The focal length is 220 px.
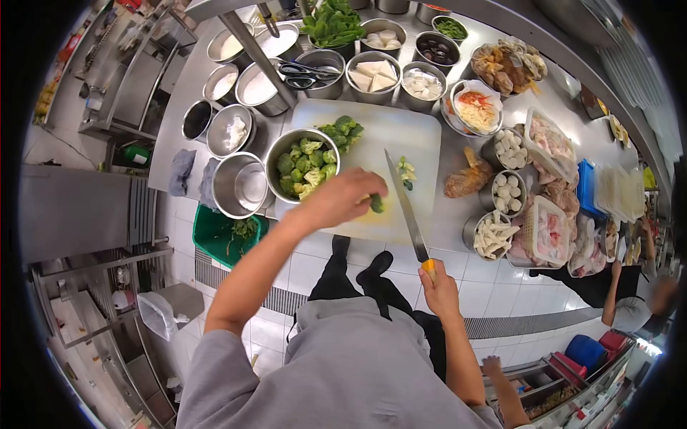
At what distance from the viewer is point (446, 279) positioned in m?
0.43

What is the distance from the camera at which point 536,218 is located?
1.330ft

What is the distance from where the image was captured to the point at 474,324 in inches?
52.38

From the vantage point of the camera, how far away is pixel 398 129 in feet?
1.72

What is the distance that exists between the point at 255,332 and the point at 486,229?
67.92 inches

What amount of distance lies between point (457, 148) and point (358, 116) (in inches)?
11.70

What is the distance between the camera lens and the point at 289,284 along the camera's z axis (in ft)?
4.48

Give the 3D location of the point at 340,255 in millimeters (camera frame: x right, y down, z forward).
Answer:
(-82, 263, 1270)

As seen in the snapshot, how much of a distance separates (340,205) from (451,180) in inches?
13.33

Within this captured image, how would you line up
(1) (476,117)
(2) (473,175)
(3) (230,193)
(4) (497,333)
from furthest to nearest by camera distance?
(4) (497,333) > (3) (230,193) > (2) (473,175) > (1) (476,117)

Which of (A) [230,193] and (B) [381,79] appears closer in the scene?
(B) [381,79]

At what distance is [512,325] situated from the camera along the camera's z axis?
130.4cm

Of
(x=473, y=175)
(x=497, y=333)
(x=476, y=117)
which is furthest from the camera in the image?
(x=497, y=333)

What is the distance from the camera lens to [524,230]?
1.528 ft

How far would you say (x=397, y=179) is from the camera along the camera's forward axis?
0.52 meters

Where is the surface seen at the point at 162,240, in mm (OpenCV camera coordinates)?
(-1658, 264, 1355)

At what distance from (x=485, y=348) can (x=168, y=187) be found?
2.21 metres

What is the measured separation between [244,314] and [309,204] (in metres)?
0.21

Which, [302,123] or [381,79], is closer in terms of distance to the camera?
[381,79]

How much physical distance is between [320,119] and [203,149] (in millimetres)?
417

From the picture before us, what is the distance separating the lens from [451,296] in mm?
407

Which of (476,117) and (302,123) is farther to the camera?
(302,123)

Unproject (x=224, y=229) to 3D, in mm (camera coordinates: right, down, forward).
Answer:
(-740, 112, 1101)
